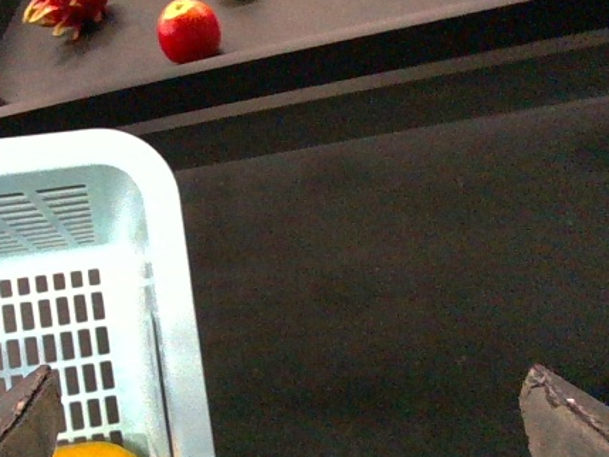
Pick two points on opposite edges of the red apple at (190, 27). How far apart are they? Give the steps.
True size ≈ 8.9 cm
Edge pixels: (158, 36), (217, 21)
Apparent size = sqrt((217 - 158)^2 + (36 - 21)^2) = 61 px
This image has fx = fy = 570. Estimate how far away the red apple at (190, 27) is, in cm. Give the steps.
Depth = focal length * true size / apparent size = 570 * 8.9 / 61 = 83.2 cm
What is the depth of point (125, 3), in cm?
102.6
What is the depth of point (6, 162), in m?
0.266
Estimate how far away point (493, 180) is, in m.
0.564
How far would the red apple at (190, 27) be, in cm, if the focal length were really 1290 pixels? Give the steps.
Depth = focal length * true size / apparent size = 1290 * 8.9 / 61 = 188.2 cm
